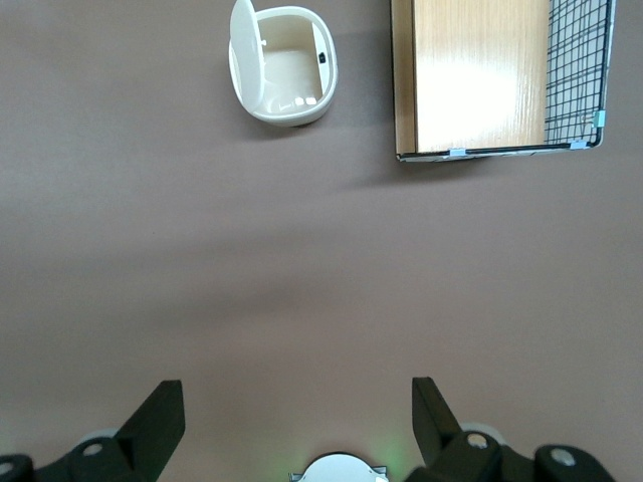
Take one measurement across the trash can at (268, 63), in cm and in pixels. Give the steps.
Physical size ~ 13.6 cm
Opposite edges: (229, 63), (337, 63)
Size in the image = 337 - 229 = 108 px
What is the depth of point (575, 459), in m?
0.09
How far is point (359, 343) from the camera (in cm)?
68.7
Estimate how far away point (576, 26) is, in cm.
39.8
